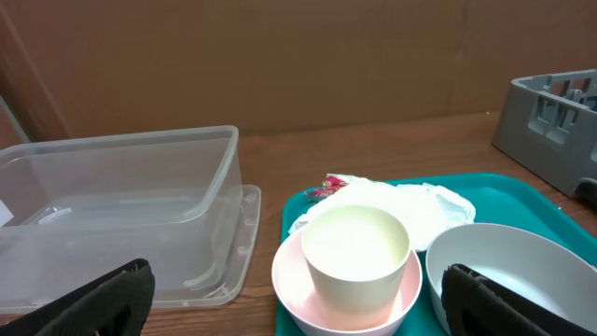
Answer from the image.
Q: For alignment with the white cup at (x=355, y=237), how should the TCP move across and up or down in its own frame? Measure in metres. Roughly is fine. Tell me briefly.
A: Shift 0.04 m to the right and 0.08 m down.
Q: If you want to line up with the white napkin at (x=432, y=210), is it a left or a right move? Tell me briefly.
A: Right for the white napkin at (x=432, y=210).
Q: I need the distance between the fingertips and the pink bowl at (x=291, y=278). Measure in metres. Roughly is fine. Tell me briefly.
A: My estimate: 0.16 m.
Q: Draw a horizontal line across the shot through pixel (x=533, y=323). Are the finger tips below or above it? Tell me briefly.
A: The finger tips appear above pixel (x=533, y=323) in the shot.
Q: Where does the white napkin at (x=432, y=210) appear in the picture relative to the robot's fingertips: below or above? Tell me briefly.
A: The white napkin at (x=432, y=210) appears above the robot's fingertips in the picture.
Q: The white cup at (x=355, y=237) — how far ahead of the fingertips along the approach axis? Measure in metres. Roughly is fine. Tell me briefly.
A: Something like 0.12 m.
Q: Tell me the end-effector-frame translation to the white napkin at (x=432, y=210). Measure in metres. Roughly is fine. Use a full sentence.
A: You'd move 0.15 m to the right, 0.12 m down and 0.21 m forward.
